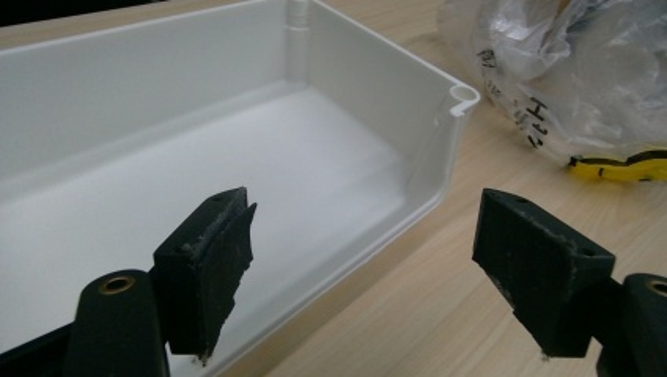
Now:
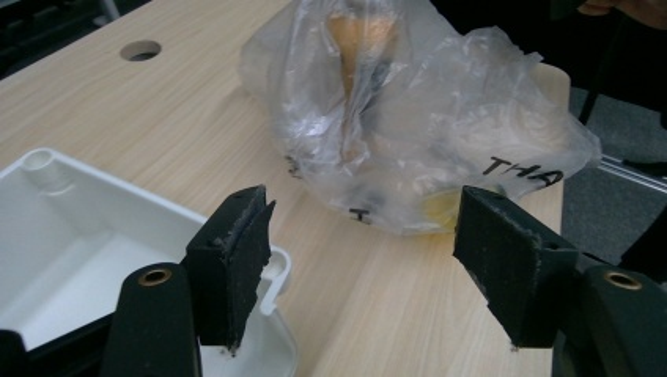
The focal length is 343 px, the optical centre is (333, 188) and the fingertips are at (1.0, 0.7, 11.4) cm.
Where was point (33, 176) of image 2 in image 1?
[291, 7]
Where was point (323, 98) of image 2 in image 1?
[533, 10]
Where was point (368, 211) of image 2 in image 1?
[542, 125]
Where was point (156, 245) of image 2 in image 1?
[344, 105]
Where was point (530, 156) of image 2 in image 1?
out of view
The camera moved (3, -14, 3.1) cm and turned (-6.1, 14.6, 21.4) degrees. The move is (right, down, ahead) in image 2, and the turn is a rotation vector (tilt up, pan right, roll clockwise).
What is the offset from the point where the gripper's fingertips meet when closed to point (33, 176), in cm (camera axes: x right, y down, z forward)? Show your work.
Match in image 1: (291, 7)
Lens distortion: small
With the camera's turn undone = (291, 7) rotated by (6.1, -14.6, -21.4) degrees = (109, -12)
Disparity in y = -12 - 176 = -188 px
Pixels from centre = -12 - 188 = -200 px
Depth = (focal length * move down - pixels from centre * move ahead) / disparity = (343 * (-14) - (-200) * 3.1) / (-188) = (-4802 - (-620)) / (-188) = -4182 / (-188) = 22.2 cm
Right of the camera ≈ -19.7 cm
Down from the camera ≈ -0.8 cm
From the fingertips = (right, down, depth) - fingertips = (-19.7, -0.8, 22.2) - (1.0, 0.7, 11.4) = (-20.7, -1.5, 10.8) cm
Between the fingers? no
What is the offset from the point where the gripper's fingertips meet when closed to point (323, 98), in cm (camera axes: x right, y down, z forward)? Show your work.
Match in image 1: (533, 10)
Lens distortion: small
With the camera's turn undone = (533, 10) rotated by (6.1, -14.6, -21.4) degrees = (360, -66)
Disparity in y = -66 - 98 = -164 px
Pixels from centre = -66 - 188 = -254 px
Depth = (focal length * move down - pixels from centre * move ahead) / disparity = (343 * (-14) - (-254) * 3.1) / (-164) = (-4802 - (-787.4)) / (-164) = -4014.6 / (-164) = 24.5 cm
Right of the camera = (x - centre x) * depth / focal length = (323 - 333) * 24.5 / 343 = -0.7 cm
Down from the camera = (y - centre y) * depth / focal length = (98 - 188) * 24.5 / 343 = -6.4 cm
From the fingertips = (right, down, depth) - fingertips = (-0.7, -6.4, 24.5) - (1.0, 0.7, 11.4) = (-1.7, -7.1, 13.1) cm
Between the fingers? no
